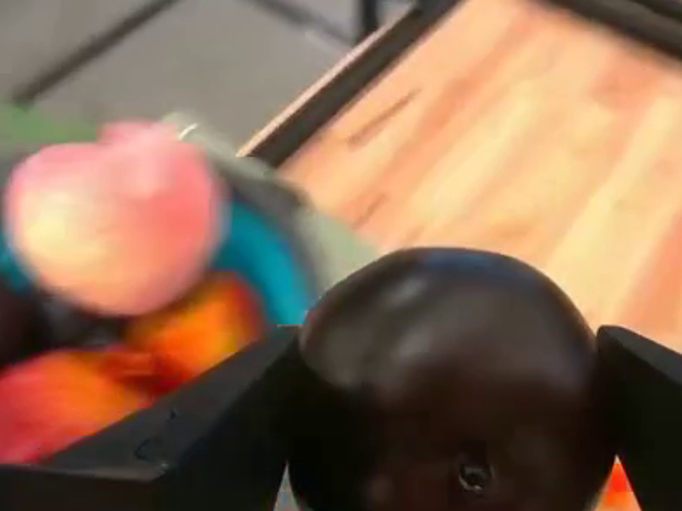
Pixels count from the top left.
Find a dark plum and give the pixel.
(445, 396)
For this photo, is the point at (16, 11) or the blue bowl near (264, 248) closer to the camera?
The blue bowl near (264, 248).
